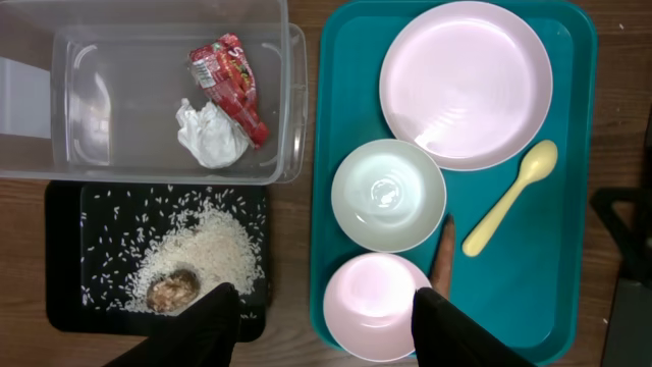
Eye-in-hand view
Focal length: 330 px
Input: Looking at this photo, what's the depth of the bowl at <388, 193>?
Output: Roughly 38.3 cm from the viewpoint.
Input: Tell me if the bowl at <388, 193> would slide into a 20 cm opening without touching the sides. True or false?
Output: true
